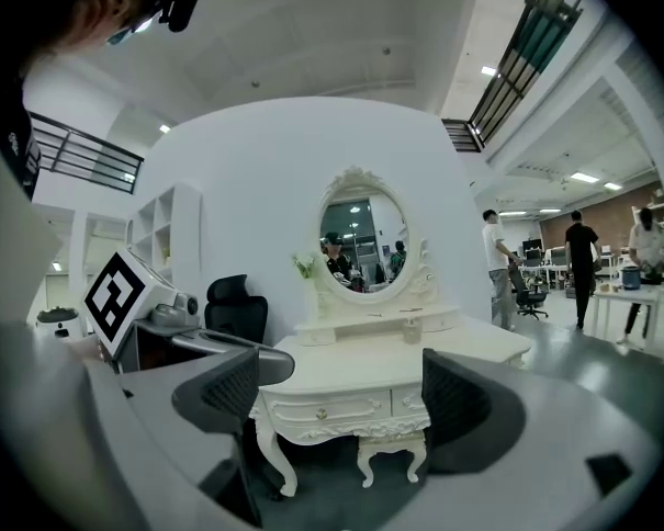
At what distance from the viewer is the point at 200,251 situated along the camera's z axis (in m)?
1.053

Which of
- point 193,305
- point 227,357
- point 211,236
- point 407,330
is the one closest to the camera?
point 227,357

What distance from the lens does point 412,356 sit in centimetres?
45.1

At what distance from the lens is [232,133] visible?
3.502ft

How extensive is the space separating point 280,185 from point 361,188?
18.74 inches

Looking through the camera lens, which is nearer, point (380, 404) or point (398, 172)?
point (380, 404)

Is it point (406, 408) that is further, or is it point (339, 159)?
point (339, 159)

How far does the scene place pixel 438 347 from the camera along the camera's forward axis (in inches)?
18.16

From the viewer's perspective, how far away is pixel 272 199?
92.1cm

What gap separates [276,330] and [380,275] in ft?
2.088

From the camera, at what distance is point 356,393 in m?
0.363

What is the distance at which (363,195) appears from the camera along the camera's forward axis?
825 millimetres

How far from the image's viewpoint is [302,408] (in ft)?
1.200

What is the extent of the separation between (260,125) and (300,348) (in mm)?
1523

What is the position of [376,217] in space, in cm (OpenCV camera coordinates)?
(23.3, -24.9, 82.7)

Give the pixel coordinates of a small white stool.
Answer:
(395, 441)

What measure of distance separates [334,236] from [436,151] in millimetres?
796

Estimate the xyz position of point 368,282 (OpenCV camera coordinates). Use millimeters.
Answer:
(182, 86, 817)
